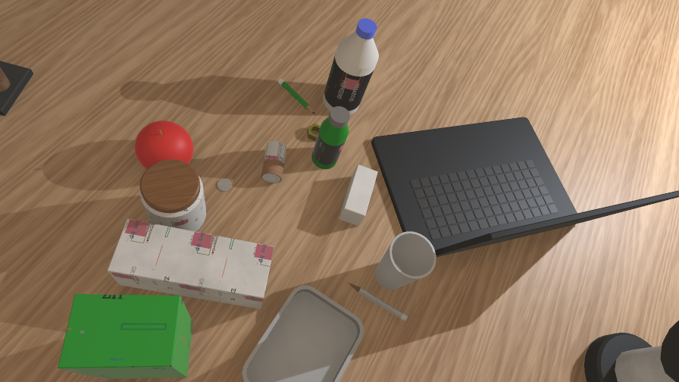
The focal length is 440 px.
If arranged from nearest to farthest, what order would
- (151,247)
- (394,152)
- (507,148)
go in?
1. (151,247)
2. (394,152)
3. (507,148)

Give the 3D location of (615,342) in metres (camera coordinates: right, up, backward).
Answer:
(0.432, -0.237, -0.690)

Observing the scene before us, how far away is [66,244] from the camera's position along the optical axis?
24.19 inches

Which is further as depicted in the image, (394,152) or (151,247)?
(394,152)

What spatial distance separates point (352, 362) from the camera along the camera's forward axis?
0.627 metres

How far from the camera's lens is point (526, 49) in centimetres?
100.7

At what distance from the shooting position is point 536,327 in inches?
28.01

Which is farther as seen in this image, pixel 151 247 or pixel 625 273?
pixel 625 273

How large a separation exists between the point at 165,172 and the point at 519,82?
0.753 meters

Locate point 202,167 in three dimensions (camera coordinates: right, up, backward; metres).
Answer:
(-0.220, 0.038, -0.709)

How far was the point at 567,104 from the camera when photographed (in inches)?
37.67

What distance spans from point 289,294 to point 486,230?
0.352m

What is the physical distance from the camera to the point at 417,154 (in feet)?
2.613

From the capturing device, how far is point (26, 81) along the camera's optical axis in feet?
2.303

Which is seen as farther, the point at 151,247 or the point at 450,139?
the point at 450,139

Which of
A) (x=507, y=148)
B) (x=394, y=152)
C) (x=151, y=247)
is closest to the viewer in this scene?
(x=151, y=247)

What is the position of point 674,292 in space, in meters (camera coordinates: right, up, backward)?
(0.608, -0.183, -0.799)

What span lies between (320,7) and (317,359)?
69.4 cm

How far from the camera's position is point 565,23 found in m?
1.081

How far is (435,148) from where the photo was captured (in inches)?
31.95

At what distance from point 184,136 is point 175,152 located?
31 mm

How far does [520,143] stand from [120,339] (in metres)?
0.750

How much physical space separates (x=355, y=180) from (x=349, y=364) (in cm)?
27.6
